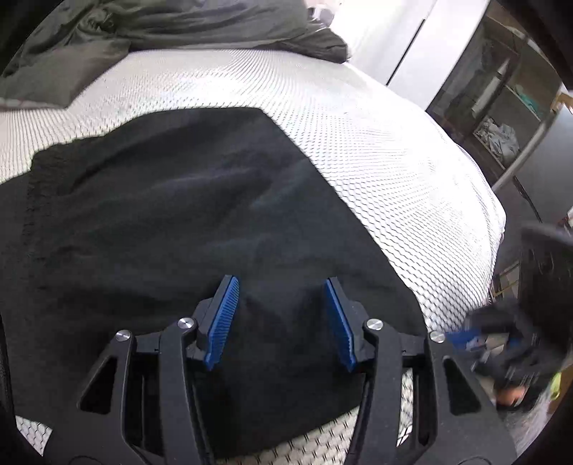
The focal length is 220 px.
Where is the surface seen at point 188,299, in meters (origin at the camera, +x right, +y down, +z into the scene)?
(-0.056, 0.043, 0.120)

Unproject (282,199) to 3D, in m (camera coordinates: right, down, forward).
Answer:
(0.001, -0.025, 0.188)

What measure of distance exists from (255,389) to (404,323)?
0.12m

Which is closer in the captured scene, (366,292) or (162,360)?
(162,360)

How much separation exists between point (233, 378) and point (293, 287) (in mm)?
69

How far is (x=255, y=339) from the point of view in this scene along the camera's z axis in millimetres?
117

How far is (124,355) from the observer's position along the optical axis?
0.172ft

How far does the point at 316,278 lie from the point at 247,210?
0.07 meters

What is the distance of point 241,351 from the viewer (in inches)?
4.38

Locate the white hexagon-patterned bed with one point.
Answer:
(376, 150)

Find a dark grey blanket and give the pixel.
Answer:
(150,32)

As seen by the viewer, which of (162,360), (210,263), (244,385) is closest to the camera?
(162,360)

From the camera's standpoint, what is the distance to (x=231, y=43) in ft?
2.08

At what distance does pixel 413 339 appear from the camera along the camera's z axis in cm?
6.9

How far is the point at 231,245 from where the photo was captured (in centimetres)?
15.0

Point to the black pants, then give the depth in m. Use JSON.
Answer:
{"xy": [172, 229], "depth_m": 0.145}

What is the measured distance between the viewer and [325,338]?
0.410 ft

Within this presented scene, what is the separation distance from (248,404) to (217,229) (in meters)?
0.12

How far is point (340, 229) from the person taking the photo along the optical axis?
0.19 metres

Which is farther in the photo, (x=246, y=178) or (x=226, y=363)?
(x=246, y=178)
